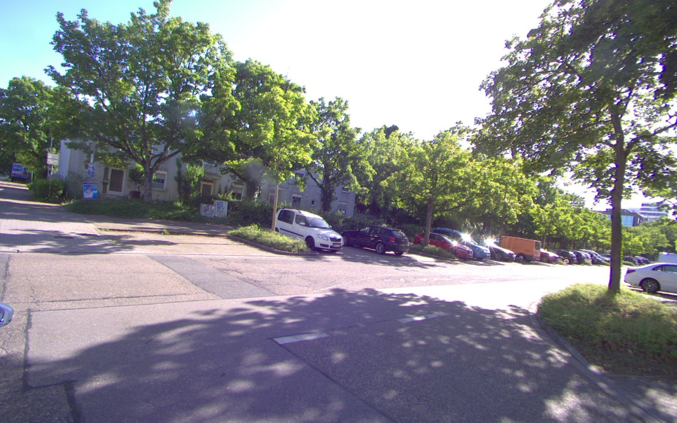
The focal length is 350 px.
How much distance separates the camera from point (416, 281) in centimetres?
1032

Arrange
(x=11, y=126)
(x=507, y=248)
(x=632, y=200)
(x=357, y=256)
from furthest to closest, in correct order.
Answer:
(x=11, y=126), (x=507, y=248), (x=357, y=256), (x=632, y=200)

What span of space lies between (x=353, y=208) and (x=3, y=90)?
42.0 meters

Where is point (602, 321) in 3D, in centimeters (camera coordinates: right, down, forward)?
(440, 162, 585)

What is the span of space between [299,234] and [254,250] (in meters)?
2.97

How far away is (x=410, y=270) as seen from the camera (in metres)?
13.0

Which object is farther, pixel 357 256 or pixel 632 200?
pixel 357 256

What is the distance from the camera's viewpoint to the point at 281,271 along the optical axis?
9133mm

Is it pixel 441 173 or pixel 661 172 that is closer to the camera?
pixel 661 172

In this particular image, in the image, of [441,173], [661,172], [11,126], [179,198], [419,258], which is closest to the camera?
[661,172]

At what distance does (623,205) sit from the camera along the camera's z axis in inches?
384

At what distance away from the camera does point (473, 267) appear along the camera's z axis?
19.0 meters

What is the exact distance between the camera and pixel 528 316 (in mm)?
7488

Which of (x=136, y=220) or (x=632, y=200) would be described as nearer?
(x=632, y=200)

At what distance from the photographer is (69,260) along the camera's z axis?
7.26 meters

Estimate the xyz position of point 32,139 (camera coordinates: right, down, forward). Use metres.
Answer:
(-32.62, -8.31, 36.93)

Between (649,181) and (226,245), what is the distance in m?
14.1

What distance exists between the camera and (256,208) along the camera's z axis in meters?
22.1

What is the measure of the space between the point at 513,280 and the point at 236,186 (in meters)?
21.8

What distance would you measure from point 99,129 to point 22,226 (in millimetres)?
8546

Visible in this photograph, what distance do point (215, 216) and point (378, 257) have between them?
10400mm

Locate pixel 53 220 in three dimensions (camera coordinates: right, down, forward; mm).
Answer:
(-10453, -3, 12680)

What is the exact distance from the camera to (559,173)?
33.6 feet
